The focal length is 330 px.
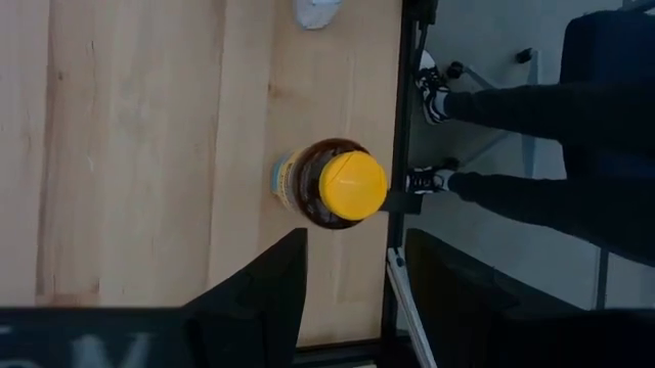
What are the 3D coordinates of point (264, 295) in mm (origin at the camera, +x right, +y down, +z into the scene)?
(-12, 20, 62)

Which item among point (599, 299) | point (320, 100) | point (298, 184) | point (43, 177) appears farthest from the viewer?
point (599, 299)

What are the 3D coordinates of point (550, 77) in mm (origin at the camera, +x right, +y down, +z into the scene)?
(1078, -540, 1605)

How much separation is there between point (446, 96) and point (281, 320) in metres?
1.27

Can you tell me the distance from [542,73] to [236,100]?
175.3 cm

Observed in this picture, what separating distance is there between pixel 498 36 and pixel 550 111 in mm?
834

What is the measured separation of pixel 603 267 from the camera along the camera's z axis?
1.83 m

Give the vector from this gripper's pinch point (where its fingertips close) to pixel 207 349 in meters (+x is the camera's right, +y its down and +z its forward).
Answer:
(-0.024, -0.001, -0.073)

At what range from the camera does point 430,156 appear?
134.3 cm

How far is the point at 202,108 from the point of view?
0.32 meters

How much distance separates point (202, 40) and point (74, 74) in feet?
0.37

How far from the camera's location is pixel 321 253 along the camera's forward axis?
36.8 cm

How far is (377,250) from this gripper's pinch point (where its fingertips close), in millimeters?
291

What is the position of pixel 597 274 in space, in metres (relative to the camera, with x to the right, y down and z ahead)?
(1.480, 0.482, 1.813)

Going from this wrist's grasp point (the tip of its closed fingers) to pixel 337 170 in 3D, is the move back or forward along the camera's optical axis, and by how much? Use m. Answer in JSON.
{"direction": "forward", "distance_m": 0.116}

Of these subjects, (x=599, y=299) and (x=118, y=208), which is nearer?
(x=118, y=208)

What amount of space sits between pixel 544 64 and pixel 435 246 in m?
1.92

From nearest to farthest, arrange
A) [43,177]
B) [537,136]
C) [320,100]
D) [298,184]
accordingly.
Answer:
1. [298,184]
2. [43,177]
3. [320,100]
4. [537,136]

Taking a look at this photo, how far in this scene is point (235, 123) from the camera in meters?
0.33

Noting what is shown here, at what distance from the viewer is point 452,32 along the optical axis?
4.582 ft

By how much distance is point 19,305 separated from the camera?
27.6 cm

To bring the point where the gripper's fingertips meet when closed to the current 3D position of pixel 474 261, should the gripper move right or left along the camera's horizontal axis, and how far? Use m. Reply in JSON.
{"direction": "right", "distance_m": 0.025}

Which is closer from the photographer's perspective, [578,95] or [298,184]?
[298,184]

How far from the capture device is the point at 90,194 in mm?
290

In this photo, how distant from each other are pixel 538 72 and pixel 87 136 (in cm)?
172.1

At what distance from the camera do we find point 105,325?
34mm

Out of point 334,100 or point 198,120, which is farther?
point 334,100
